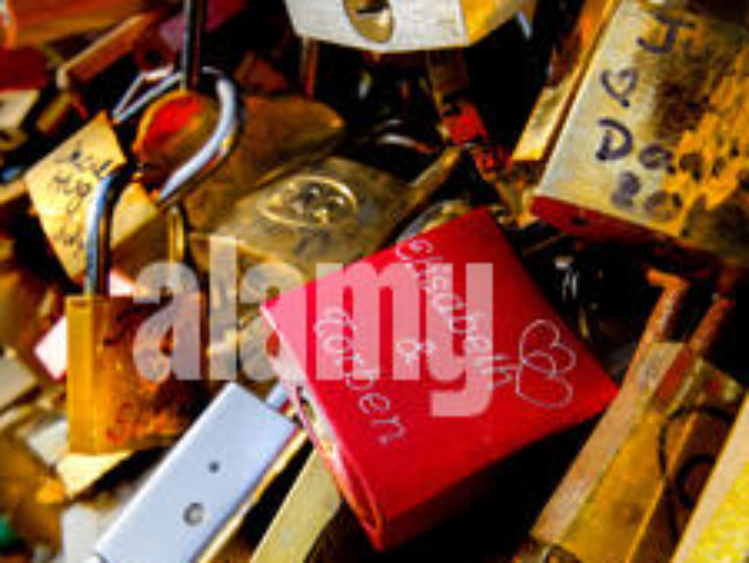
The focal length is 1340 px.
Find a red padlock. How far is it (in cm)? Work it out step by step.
Pixel: (427, 371)
Endpoints: (304, 424), (557, 318)
Size in pixels = √((557 − 304)² + (424 − 318)²) = 274 px
Real size ≈ 3.8 cm
Depth = focal length × real size / size in pixels = 1340 × 3.8 / 274 = 18.6 cm
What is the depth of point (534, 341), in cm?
19.2
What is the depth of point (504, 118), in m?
0.237
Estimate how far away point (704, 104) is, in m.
0.169
